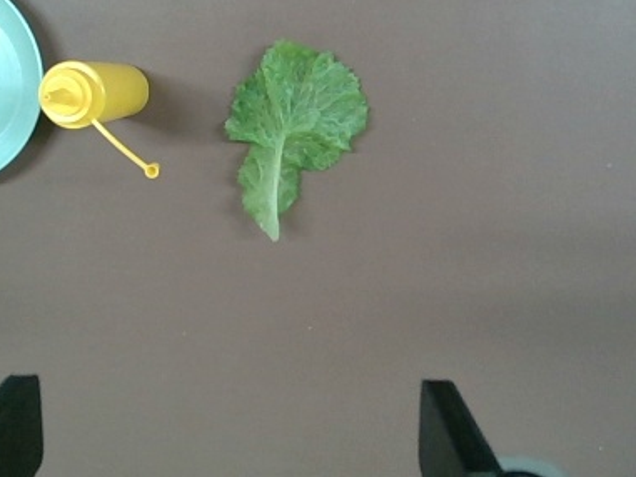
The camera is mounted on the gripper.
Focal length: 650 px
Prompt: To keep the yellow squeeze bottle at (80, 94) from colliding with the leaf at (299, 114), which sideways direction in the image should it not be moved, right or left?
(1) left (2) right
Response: (2) right

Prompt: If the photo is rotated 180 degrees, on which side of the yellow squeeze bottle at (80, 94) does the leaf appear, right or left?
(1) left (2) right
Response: (1) left

